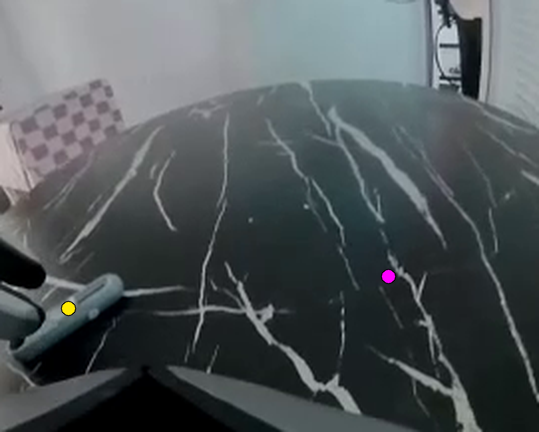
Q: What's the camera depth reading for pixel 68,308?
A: Approx. 0.186m.
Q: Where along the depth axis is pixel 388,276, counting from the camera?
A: Approx. 0.218m.
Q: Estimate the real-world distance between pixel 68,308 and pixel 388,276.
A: Approx. 0.237m.
